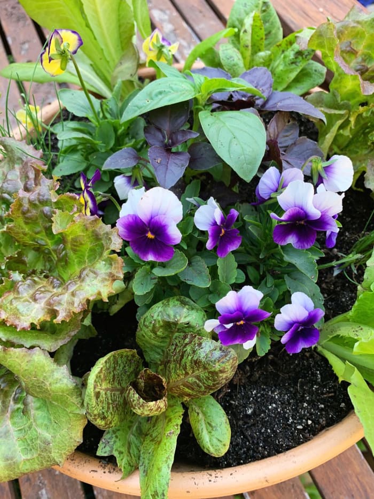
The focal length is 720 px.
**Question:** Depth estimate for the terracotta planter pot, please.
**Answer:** It's about 51.3 cm away.

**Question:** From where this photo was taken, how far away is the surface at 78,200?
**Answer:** The camera is 52.7 cm from the surface at 78,200.

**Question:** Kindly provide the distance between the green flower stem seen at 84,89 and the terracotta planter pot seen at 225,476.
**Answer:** I'd say 32.1 cm.

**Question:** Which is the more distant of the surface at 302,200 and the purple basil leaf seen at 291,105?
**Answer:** The purple basil leaf seen at 291,105 is further.

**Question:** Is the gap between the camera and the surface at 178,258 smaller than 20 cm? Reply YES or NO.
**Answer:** NO

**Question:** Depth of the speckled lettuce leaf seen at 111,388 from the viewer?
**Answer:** Looks like 51.0 cm.

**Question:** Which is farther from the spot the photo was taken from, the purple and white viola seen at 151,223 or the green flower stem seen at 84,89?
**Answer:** The green flower stem is the farther one.

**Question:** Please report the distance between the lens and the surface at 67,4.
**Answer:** Roughly 64.8 cm.

